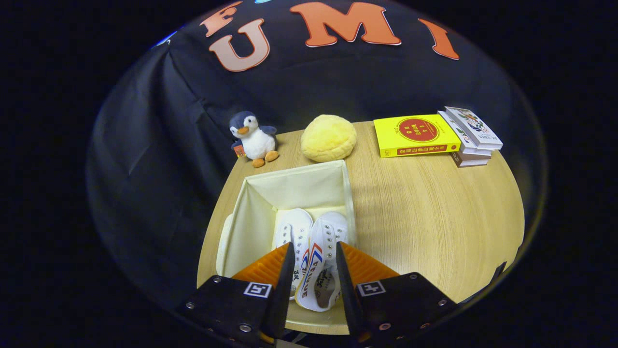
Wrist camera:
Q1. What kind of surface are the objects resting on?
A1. They are resting on a light wooden table with a visible grain.

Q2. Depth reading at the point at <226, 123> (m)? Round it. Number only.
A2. 0.74

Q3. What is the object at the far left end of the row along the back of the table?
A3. It is a plush penguin toy.

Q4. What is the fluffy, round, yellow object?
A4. It is a soft plush ball or cushion.

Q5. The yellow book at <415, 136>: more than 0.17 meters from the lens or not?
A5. Yes

